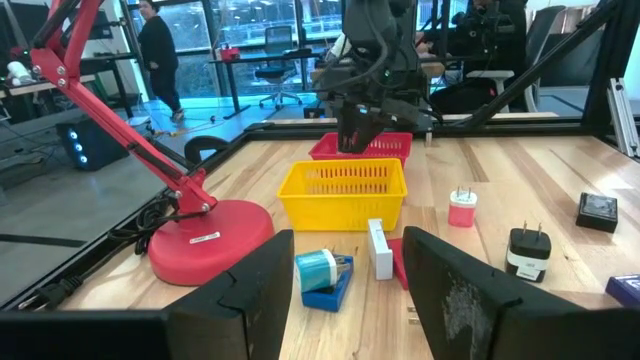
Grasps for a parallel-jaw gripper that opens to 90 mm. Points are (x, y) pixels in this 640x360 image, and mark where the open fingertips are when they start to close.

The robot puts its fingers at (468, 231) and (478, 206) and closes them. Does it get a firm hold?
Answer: Yes

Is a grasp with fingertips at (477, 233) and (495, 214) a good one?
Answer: No

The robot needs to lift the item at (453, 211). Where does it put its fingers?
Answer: [[440, 212], [483, 218]]

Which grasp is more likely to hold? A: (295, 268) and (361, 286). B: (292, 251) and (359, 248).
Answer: A

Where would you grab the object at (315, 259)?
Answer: [[286, 283], [362, 280]]

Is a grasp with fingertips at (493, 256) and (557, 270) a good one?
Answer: Yes

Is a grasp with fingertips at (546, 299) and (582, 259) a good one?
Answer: No

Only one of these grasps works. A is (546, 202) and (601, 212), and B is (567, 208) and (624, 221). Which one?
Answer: B

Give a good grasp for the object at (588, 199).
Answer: [[566, 209], [626, 222]]

